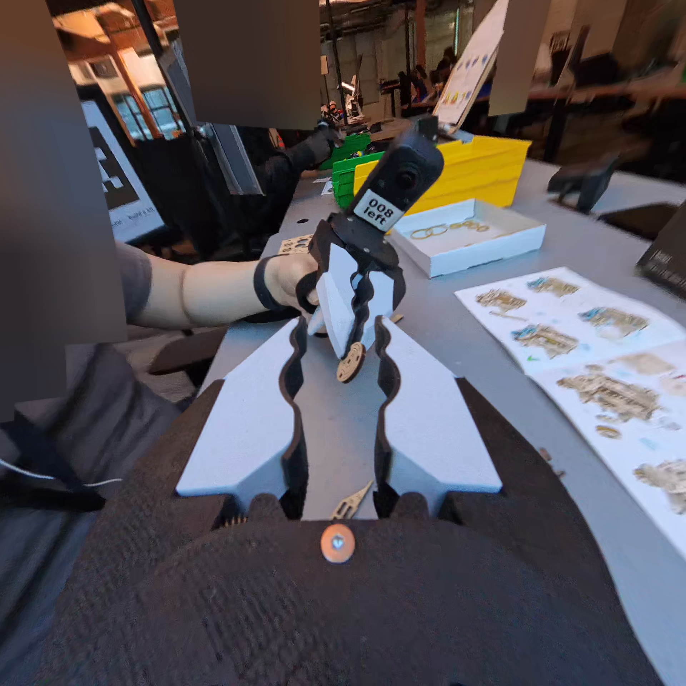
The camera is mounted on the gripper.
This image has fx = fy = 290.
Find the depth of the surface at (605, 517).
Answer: Around 0.169 m
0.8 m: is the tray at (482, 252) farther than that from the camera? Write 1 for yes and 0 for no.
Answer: 0
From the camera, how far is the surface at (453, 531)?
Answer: Around 0.052 m
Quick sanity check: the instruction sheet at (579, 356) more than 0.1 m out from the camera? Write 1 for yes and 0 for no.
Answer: 1
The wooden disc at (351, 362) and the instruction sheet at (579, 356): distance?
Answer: Around 0.222 m
